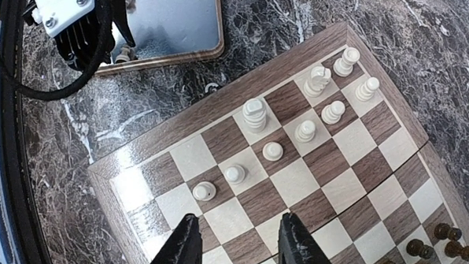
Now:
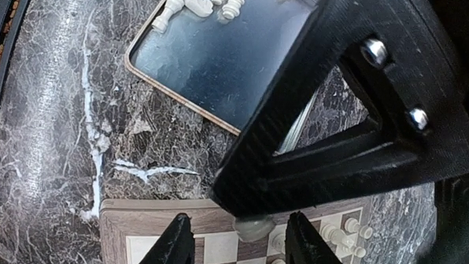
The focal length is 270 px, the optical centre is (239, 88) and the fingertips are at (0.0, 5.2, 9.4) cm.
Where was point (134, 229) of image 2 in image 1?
[113, 170]
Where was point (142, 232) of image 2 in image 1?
[119, 170]
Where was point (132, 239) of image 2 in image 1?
[114, 180]
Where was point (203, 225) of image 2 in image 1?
[161, 140]
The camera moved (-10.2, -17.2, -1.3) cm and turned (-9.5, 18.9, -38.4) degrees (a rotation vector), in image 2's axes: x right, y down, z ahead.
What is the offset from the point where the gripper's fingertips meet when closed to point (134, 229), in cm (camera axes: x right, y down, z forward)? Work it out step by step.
In image 1: (113, 170)
Lens distortion: too large to triangulate
Depth ≈ 17.8 cm
Right of the camera ≈ -8.0 cm
Down from the camera ≈ 10.8 cm
From the fingertips = (right, down, depth) − fingertips = (-8.0, 10.8, 17.8) − (0.0, 5.2, 9.4) = (-8.0, 5.6, 8.4) cm
Between the fingers? no
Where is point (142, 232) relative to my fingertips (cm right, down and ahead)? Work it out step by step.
In image 1: (119, 170)
Lens distortion: too large to triangulate
Depth ≈ 18.0 cm
Right of the camera ≈ -7.5 cm
Down from the camera ≈ 11.1 cm
From the fingertips = (right, down, depth) − fingertips = (-7.5, 11.1, 18.0) − (0.0, 5.2, 9.4) = (-7.5, 5.9, 8.6) cm
Between the fingers? no
